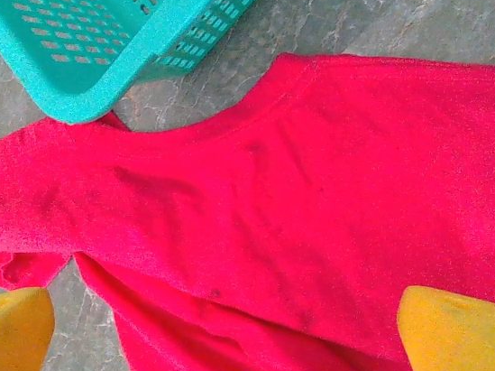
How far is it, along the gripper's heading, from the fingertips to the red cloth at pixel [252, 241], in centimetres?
10.9 cm
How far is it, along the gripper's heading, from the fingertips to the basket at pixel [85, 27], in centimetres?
17.6 cm
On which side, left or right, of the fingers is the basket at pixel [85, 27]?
left
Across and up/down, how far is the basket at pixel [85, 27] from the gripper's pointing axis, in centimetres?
9.0 cm left and 5.7 cm up
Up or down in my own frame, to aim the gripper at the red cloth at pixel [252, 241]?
down
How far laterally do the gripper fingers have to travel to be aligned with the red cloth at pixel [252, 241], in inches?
0.7 in right
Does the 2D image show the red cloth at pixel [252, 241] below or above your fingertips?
above
